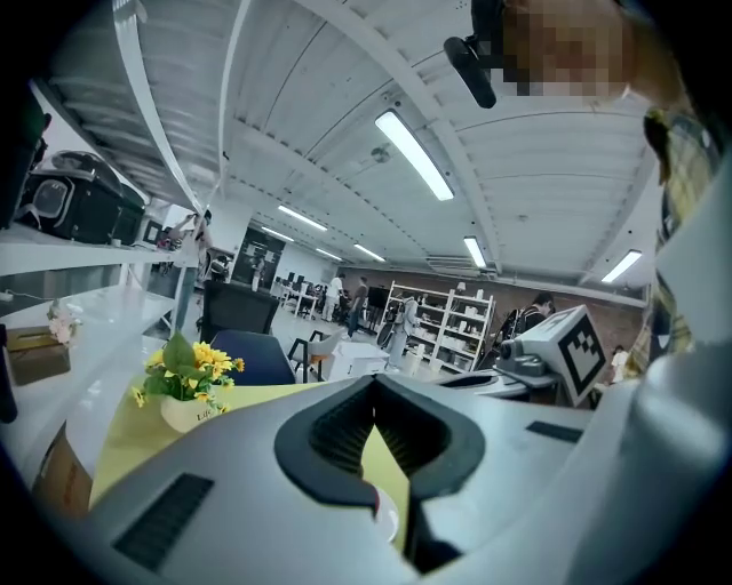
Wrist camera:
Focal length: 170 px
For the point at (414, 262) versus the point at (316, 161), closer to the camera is the point at (316, 161).
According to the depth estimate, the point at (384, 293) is 501 cm from the camera.
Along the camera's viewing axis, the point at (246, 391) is 40 cm out.
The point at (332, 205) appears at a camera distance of 351 cm.
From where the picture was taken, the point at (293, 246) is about 465 cm away.
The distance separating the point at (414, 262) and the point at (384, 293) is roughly 128 cm.
